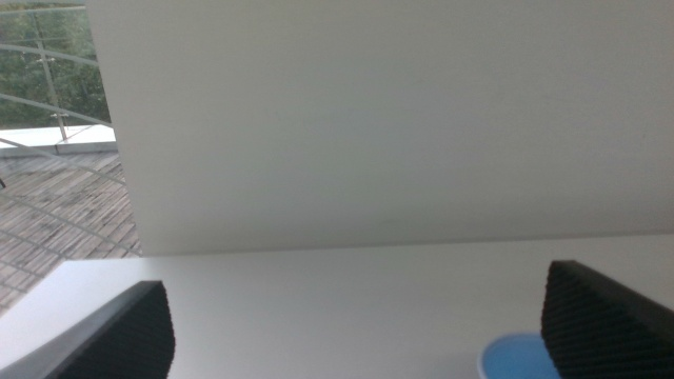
The actual distance between pixel 379,16 and pixel 489,61 is close to 142 millimetres.
The camera sees pixel 482,194 at a depth of 635 millimetres.
The 3D distance between pixel 236,158 and pixel 496,43 comes to 350 millimetres.
The camera is separated from pixel 530,279 by 515 millimetres.
